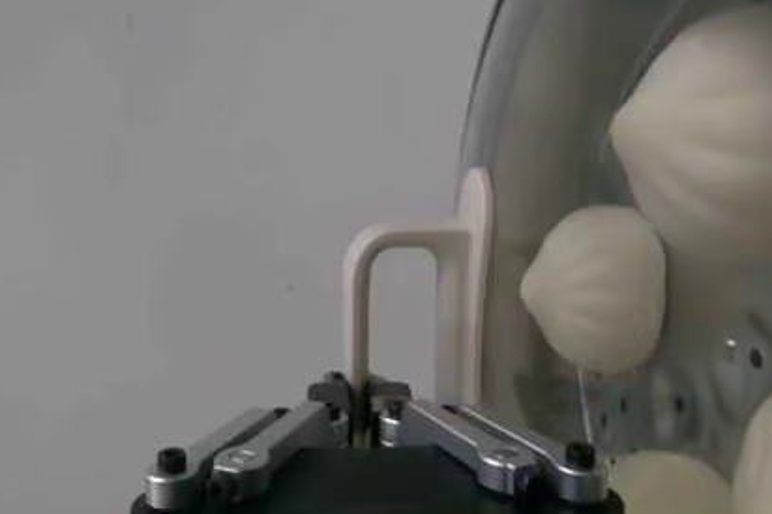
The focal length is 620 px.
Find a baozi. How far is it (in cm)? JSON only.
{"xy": [591, 289], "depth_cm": 26.1}
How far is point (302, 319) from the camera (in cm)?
54.9
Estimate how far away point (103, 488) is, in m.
0.58
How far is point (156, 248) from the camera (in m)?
0.53
